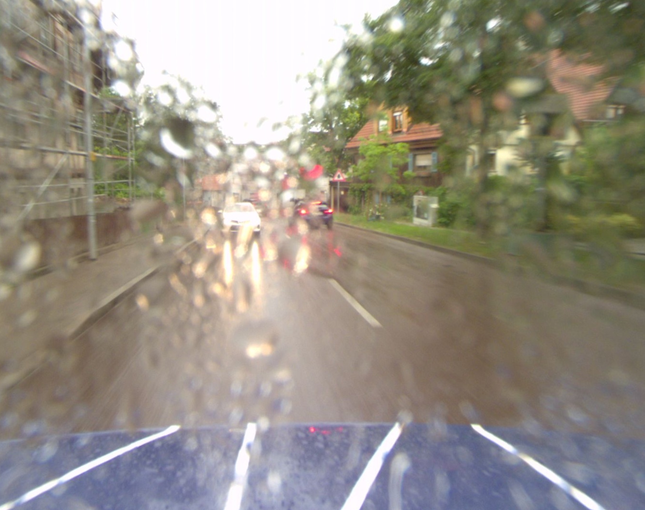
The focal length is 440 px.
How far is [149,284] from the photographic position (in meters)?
8.24

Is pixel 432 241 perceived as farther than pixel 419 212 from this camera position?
No

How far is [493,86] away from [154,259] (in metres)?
9.64

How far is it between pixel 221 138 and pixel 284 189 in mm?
20457

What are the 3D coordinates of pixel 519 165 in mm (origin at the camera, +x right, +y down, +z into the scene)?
(10883, -5188, 26501)

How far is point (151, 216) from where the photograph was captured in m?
16.1

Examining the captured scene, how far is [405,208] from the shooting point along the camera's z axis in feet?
92.1

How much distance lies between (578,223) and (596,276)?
9181 mm

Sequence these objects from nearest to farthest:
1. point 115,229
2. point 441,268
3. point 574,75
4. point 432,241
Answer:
point 441,268 → point 115,229 → point 432,241 → point 574,75

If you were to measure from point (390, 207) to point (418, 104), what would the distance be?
61.9ft

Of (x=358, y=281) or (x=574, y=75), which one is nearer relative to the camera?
(x=358, y=281)

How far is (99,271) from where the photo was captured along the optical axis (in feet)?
29.2

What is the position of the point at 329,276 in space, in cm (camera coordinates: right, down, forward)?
(6, 42, 915)

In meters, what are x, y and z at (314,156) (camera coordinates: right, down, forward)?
(-0.95, -8.64, 37.80)

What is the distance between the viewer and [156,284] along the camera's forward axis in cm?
850

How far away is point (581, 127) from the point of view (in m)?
27.5

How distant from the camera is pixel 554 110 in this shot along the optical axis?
968 centimetres

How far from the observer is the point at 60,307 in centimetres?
605

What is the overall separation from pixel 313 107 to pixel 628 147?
3294 centimetres

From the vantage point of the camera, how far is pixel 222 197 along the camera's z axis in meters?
57.9

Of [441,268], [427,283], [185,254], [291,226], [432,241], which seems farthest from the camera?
[291,226]

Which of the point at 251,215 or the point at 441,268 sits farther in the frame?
the point at 251,215

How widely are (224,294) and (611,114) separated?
32.9 meters
